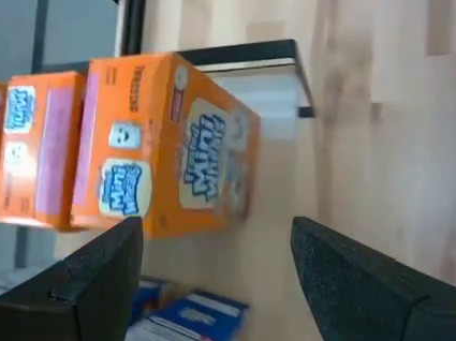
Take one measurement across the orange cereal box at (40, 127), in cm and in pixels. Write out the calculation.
Actual size ≈ 6.8 cm
Opposite edges: (30, 224), (47, 74)
Size in the image = sqrt((47 - 30)^2 + (224 - 74)^2) = 151 px
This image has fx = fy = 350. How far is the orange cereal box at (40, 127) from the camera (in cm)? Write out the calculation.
Distance from the camera = focal length * actual size / size in the image = 350 * 6.8 / 151 = 15.8 cm
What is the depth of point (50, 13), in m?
1.66
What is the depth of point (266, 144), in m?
0.23
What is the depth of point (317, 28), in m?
0.37
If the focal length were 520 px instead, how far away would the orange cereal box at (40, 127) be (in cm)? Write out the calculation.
Distance from the camera = focal length * actual size / size in the image = 520 * 6.8 / 151 = 23.4 cm
